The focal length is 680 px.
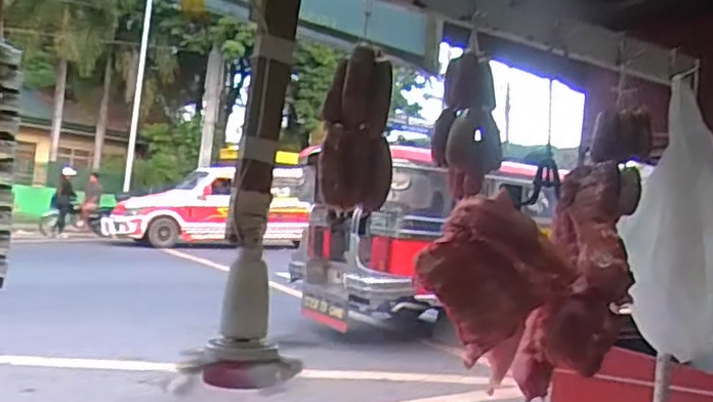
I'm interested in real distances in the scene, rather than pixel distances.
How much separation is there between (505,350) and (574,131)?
142.9 cm

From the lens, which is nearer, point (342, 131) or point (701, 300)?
point (342, 131)

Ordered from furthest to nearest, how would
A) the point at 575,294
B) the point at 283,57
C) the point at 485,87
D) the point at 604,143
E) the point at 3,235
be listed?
the point at 604,143, the point at 575,294, the point at 485,87, the point at 283,57, the point at 3,235

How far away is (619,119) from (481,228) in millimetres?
324

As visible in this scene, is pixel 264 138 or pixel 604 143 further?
pixel 604 143

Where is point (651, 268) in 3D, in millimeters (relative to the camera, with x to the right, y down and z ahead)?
(504, 115, 1169)

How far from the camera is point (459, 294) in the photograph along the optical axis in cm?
94.2

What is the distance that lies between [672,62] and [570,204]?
36.4cm

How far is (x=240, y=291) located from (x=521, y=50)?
54.2 centimetres

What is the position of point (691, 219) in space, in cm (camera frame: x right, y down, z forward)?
(56.4, 3.2, 114.9)

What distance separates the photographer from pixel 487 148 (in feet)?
2.905

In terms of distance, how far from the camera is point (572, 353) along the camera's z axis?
3.082 feet

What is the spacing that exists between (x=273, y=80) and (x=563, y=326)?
537mm

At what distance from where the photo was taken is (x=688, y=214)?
3.746 feet

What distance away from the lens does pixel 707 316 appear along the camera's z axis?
3.795 feet

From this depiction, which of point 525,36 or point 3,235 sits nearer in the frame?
point 3,235

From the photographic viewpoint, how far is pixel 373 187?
31.38 inches

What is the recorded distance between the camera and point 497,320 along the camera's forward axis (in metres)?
0.947

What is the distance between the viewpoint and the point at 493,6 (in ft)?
3.043

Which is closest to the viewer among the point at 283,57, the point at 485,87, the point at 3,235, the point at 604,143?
the point at 3,235

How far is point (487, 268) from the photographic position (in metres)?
0.930

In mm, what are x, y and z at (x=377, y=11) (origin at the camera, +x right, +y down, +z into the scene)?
(53, -481, 1741)

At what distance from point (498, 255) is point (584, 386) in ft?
3.961
